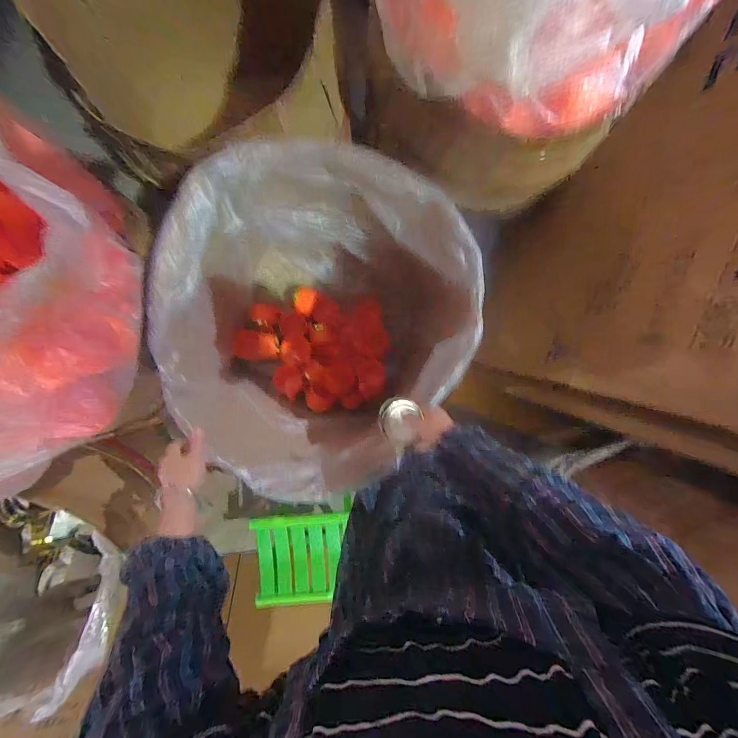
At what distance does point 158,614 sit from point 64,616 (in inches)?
37.87

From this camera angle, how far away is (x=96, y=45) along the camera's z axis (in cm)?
86.5

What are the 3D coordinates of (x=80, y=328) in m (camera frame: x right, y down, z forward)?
(-0.410, -0.058, 0.477)

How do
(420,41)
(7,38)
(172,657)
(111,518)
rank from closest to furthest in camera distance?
(172,657)
(420,41)
(111,518)
(7,38)

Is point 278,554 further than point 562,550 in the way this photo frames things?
Yes

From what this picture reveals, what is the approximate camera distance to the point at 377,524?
623 millimetres

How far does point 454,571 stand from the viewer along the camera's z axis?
0.45 metres

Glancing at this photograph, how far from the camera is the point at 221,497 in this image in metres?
1.24

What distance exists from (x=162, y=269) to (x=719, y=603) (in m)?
0.79

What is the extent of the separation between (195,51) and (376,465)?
1.38 metres

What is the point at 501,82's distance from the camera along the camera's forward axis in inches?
22.29

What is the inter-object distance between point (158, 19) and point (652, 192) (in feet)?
4.76

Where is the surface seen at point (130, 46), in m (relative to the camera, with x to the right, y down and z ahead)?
(-0.661, -0.893, 0.930)

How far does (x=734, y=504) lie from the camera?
692 mm

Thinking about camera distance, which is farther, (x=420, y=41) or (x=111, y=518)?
(x=111, y=518)

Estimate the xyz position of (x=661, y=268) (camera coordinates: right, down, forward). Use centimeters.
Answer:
(71.8, -24.6, 82.4)

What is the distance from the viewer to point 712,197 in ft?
2.56

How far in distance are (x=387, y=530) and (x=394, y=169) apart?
0.65m

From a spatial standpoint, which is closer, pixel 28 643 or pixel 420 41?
pixel 420 41

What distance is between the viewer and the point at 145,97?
1018mm

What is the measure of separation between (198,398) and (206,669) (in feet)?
1.75

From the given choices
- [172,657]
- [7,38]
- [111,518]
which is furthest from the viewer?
[7,38]

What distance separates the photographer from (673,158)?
876 millimetres
